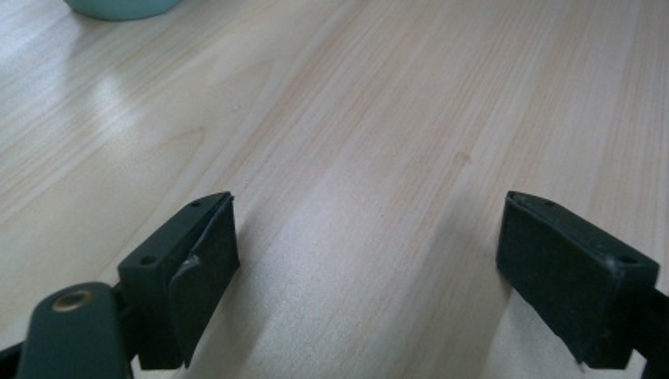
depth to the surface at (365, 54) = 148 millimeters
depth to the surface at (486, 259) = 105 millimeters
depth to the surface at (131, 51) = 148 millimeters
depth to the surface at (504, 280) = 102 millimeters
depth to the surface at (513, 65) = 146 millimeters
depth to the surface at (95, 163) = 120 millimeters
